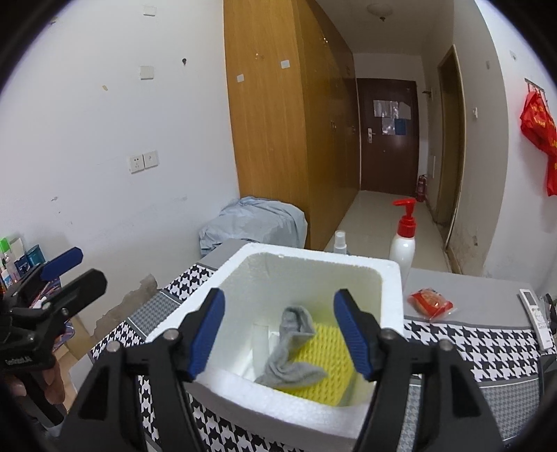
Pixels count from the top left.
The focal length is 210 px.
If I'm looking through this camera, how far away is the spot at pixel (395, 124)? (in cm) Leave out the unit. 275
What's the camera's distance to the spot at pixel (351, 205)? (in cm) Leave out the unit. 288
In this image, which is closer: the spot at pixel (362, 151) or the spot at pixel (260, 174)? spot at pixel (260, 174)
